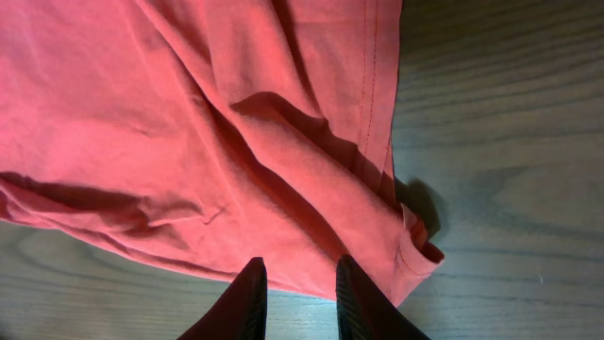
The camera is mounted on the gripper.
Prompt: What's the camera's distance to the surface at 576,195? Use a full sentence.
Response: The distance between the lens and the surface at 576,195 is 16.6 centimeters.

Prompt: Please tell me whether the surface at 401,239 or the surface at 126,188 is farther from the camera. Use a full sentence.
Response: Of the surface at 401,239 and the surface at 126,188, the one with the larger depth is the surface at 126,188.

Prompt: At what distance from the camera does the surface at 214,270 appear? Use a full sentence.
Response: The distance between the camera and the surface at 214,270 comes out to 24.0 centimeters.

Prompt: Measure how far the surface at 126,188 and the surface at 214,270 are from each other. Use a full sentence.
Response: The vector from the surface at 126,188 to the surface at 214,270 has a length of 9.6 centimeters.

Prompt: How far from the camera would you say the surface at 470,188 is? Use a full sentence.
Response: In this image, the depth of the surface at 470,188 is roughly 17.9 centimeters.

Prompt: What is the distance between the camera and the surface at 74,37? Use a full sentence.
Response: The surface at 74,37 lies at roughly 20.8 centimeters from the camera.

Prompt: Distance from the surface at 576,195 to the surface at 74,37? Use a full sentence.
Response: Measured point to point, the surface at 74,37 and the surface at 576,195 are 32.7 centimeters apart.

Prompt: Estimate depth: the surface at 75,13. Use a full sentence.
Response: Along the camera's viewing axis, the surface at 75,13 is 20.2 centimeters out.

